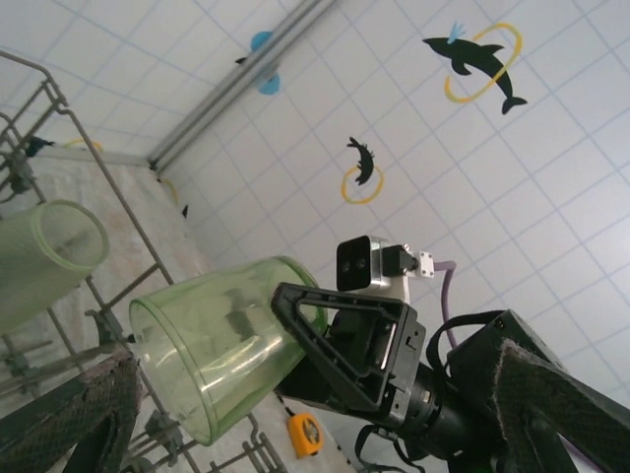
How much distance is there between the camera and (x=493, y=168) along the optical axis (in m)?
0.622

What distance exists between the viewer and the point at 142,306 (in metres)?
0.187

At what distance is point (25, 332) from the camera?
14.48 inches

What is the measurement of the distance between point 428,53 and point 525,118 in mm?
186

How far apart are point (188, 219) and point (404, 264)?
1.998 feet

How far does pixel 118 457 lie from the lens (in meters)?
0.086

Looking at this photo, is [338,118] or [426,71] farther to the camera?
[338,118]

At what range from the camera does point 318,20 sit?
2.183 feet

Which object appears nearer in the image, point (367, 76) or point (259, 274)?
point (259, 274)

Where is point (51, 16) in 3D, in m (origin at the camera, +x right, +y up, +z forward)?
(-0.287, 0.242, 0.417)

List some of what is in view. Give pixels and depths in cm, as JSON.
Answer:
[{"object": "pale green cup", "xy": [44, 261], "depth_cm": 26.0}, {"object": "orange tape measure", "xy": [304, 435], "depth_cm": 58.1}]

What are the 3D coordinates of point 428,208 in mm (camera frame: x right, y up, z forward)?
(196, 51, 658)

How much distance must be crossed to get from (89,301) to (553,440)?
48.2 centimetres

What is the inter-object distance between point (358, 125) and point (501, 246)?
1.034ft

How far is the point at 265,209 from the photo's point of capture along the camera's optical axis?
742 millimetres

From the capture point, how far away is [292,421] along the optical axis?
1.939 feet

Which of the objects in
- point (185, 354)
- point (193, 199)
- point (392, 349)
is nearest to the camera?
point (185, 354)

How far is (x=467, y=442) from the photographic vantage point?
281mm
